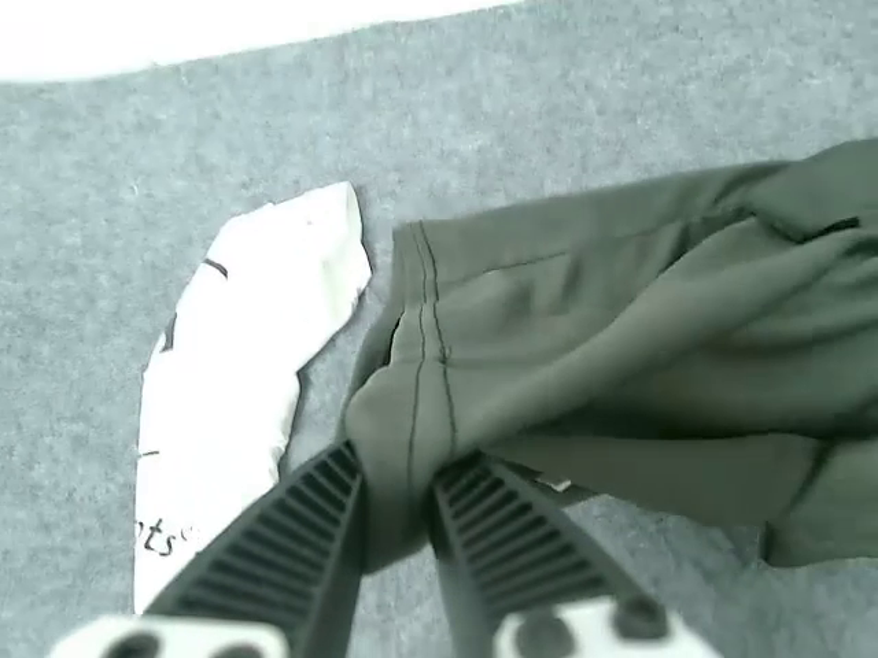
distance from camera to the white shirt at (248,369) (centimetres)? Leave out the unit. 34.1
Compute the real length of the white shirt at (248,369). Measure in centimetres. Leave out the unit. 23.8
